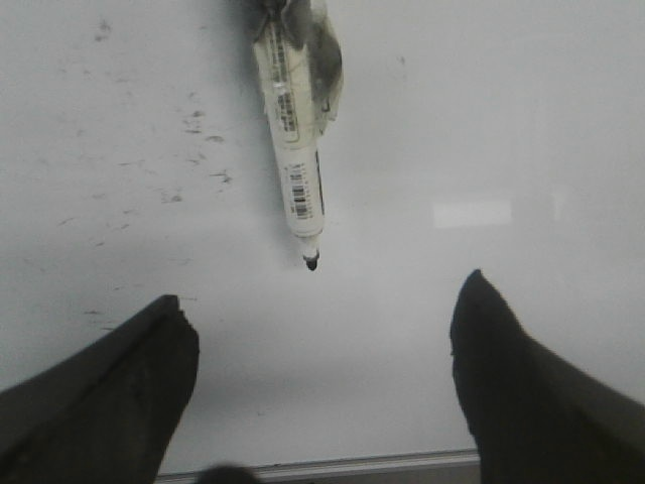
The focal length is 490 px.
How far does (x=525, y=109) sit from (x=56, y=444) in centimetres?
17.7

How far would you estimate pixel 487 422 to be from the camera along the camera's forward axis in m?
0.091

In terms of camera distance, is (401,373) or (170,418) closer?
(170,418)

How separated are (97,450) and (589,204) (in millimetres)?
206

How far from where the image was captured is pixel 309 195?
0.177 metres

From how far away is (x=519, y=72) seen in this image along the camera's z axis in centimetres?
17.6

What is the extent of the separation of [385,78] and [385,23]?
1.8 centimetres

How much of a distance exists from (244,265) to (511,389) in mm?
154

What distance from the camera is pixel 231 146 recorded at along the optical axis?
0.621 feet

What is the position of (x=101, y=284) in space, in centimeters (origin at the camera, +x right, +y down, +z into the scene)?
(-10.1, 3.0, 22.7)

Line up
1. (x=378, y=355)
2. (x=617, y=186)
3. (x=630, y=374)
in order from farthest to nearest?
(x=630, y=374) → (x=378, y=355) → (x=617, y=186)

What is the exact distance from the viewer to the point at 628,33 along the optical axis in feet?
0.558

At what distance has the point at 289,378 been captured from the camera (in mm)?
273

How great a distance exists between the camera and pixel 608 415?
2.74 inches

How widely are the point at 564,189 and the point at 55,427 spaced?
0.657 ft

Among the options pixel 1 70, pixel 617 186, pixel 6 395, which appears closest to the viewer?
pixel 6 395

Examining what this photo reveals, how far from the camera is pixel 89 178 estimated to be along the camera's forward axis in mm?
195

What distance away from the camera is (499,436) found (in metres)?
0.087

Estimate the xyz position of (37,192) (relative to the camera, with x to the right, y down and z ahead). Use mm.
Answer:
(-113, -11, 198)

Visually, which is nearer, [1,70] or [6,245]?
[1,70]

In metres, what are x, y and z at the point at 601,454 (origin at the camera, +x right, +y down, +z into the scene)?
(0.036, 0.031, 0.065)
